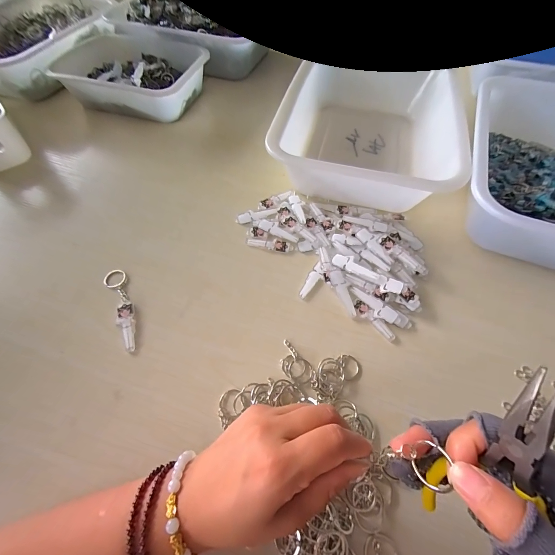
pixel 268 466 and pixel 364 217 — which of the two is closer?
pixel 268 466

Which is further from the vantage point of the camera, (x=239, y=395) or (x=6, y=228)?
(x=6, y=228)

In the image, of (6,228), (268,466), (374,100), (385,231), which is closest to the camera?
(268,466)

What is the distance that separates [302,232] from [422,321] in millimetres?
177

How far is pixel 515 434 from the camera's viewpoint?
131 mm

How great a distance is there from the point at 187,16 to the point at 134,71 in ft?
0.49

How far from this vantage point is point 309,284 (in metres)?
0.33

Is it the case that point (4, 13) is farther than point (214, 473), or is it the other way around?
point (4, 13)

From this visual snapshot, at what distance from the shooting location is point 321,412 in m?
0.17

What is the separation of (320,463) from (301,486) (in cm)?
1.4

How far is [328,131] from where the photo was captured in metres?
0.49

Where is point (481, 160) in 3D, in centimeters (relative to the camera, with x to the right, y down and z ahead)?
(24.3, -13.9, 32.5)

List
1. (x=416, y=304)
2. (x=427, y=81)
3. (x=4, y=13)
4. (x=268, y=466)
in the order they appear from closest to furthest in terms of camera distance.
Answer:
(x=268, y=466) → (x=416, y=304) → (x=427, y=81) → (x=4, y=13)

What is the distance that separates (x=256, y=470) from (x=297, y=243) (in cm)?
25.8

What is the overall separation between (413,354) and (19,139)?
0.65m

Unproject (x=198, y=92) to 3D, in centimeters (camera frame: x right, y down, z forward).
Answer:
(-15.7, -36.7, 54.2)

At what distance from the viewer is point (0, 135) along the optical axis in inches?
16.09

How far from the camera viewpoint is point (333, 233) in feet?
1.19

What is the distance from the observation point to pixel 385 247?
1.095 feet

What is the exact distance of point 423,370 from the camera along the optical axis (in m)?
0.28

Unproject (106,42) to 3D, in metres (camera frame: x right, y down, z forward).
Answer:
(-0.341, -0.470, 0.545)

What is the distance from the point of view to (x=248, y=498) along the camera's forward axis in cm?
14.4

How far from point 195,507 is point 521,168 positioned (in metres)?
0.55
